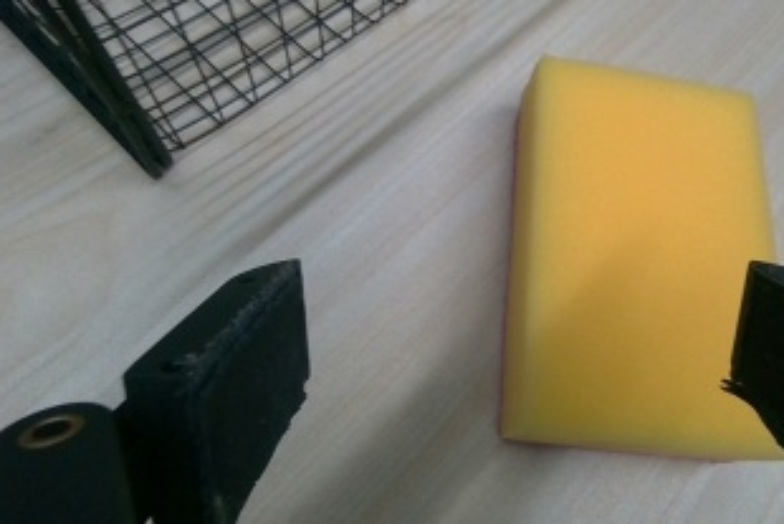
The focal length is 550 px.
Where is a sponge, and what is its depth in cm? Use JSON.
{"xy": [641, 208], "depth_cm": 15.0}
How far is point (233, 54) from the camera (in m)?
0.179
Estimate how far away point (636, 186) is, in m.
0.153
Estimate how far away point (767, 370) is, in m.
0.087
